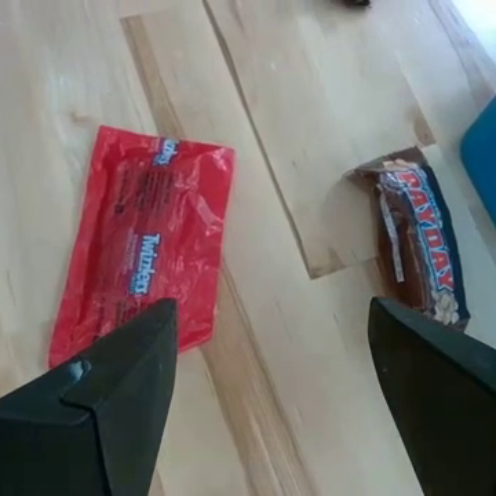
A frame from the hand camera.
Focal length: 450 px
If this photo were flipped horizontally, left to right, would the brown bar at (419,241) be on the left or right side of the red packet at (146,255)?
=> Left.
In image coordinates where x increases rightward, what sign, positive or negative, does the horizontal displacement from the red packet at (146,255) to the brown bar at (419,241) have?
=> Positive.
